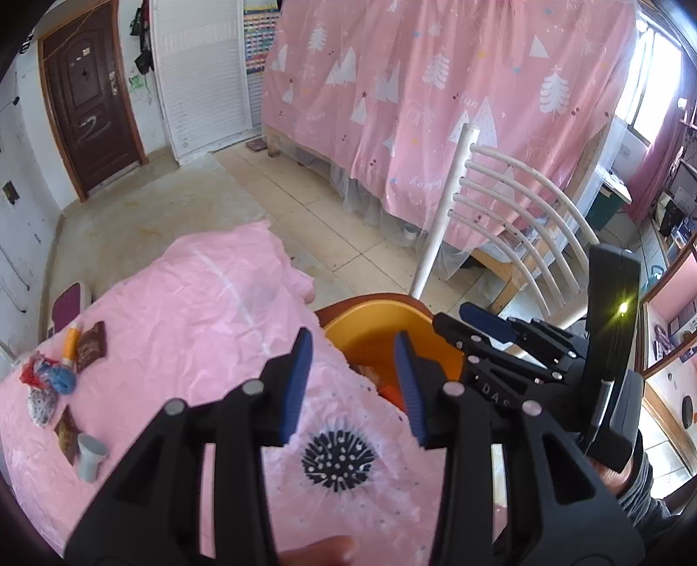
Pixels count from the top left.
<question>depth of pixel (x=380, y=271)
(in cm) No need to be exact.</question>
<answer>129 cm.</answer>
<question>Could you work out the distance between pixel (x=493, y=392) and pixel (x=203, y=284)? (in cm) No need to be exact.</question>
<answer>26 cm.</answer>
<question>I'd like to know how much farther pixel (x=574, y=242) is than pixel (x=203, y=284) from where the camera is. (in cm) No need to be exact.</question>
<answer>5 cm.</answer>
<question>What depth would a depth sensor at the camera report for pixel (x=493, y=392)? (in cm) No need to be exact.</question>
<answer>12 cm.</answer>
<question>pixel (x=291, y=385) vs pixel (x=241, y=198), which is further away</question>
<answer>Pixel (x=241, y=198).</answer>
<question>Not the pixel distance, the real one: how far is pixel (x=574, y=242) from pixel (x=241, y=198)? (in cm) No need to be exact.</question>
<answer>174 cm.</answer>
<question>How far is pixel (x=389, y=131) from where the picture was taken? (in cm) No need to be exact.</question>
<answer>110 cm.</answer>
